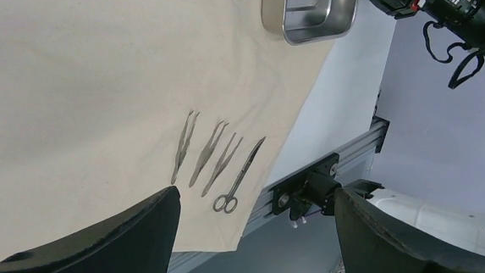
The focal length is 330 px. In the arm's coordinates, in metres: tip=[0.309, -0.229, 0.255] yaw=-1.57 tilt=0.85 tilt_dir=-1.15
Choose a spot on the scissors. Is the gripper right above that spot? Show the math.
Scissors: pixel (226, 202)
Where the gripper would land: (72, 71)
Error right in the image ~ 0.155 m
Error up in the image ~ -0.248 m
Image right, in the arm's axes = (cos(yaw), sin(yaw)) = (cos(-1.57), sin(-1.57)) = (0.001, -1.000)
Image up, in the arm's axes = (-sin(yaw), cos(yaw)) = (1.000, 0.001)
Move = error right * image right + error up * image up = 0.155 * (0.001, -1.000) + (-0.248) * (1.000, 0.001) = (-0.248, -0.155) m
New position = tip + move = (0.309, -0.229) + (-0.248, -0.155) = (0.061, -0.384) m
Length of the move = sqrt((-0.248)**2 + (-0.155)**2) = 0.292 m
Lined up (within 0.02 m)? 0.292 >= 0.02, so no
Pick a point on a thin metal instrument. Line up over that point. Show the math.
Thin metal instrument: pixel (207, 151)
Where the gripper would land: (72, 71)
Error right in the image ~ 0.130 m
Error up in the image ~ -0.142 m
Image right, in the arm's axes = (cos(yaw), sin(yaw)) = (cos(-1.57), sin(-1.57)) = (0.001, -1.000)
Image up, in the arm's axes = (-sin(yaw), cos(yaw)) = (1.000, 0.001)
Move = error right * image right + error up * image up = 0.130 * (0.001, -1.000) + (-0.142) * (1.000, 0.001) = (-0.142, -0.130) m
New position = tip + move = (0.309, -0.229) + (-0.142, -0.130) = (0.167, -0.359) m
Length of the move = sqrt((-0.142)**2 + (-0.130)**2) = 0.193 m
Lined up before the move (within 0.02 m)? 0.193 >= 0.02, so no
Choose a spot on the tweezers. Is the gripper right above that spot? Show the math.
Tweezers: pixel (190, 123)
Where the gripper would land: (72, 71)
Error right in the image ~ 0.110 m
Error up in the image ~ -0.092 m
Image right, in the arm's axes = (cos(yaw), sin(yaw)) = (cos(-1.57), sin(-1.57)) = (0.001, -1.000)
Image up, in the arm's axes = (-sin(yaw), cos(yaw)) = (1.000, 0.001)
Move = error right * image right + error up * image up = 0.110 * (0.001, -1.000) + (-0.092) * (1.000, 0.001) = (-0.092, -0.110) m
New position = tip + move = (0.309, -0.229) + (-0.092, -0.110) = (0.217, -0.339) m
Length of the move = sqrt((-0.092)**2 + (-0.110)**2) = 0.143 m
Lined up (within 0.02 m)? 0.143 >= 0.02, so no
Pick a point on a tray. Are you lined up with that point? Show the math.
Tray: pixel (309, 2)
Where the gripper would land: (72, 71)
Error right in the image ~ 0.323 m
Error up in the image ~ 0.021 m
Image right, in the arm's axes = (cos(yaw), sin(yaw)) = (cos(-1.57), sin(-1.57)) = (0.001, -1.000)
Image up, in the arm's axes = (-sin(yaw), cos(yaw)) = (1.000, 0.001)
Move = error right * image right + error up * image up = 0.323 * (0.001, -1.000) + 0.021 * (1.000, 0.001) = (0.021, -0.323) m
New position = tip + move = (0.309, -0.229) + (0.021, -0.323) = (0.330, -0.552) m
Length of the move = sqrt(0.021**2 + (-0.323)**2) = 0.324 m
Lined up (within 0.02 m)? 0.324 >= 0.02, so no
